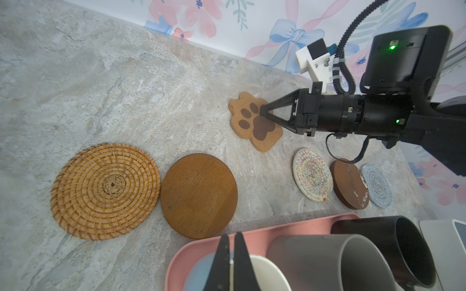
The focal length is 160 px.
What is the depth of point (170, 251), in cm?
19.9
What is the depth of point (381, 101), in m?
0.23
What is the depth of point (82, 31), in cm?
26.1
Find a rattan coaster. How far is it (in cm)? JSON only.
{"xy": [105, 190], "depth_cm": 19.2}
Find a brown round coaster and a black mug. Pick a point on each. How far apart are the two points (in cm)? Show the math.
Brown round coaster: pixel (199, 190), depth ≈ 22.9 cm
Black mug: pixel (394, 233), depth ≈ 22.2 cm
Difference in the image plane ≈ 27.2 cm
Depth difference = 22.9 − 22.2 = 0.7 cm
Straight-line distance = √(difference in the image plane² + depth difference²) = √(27.2² + 0.7²) = 27.2 cm
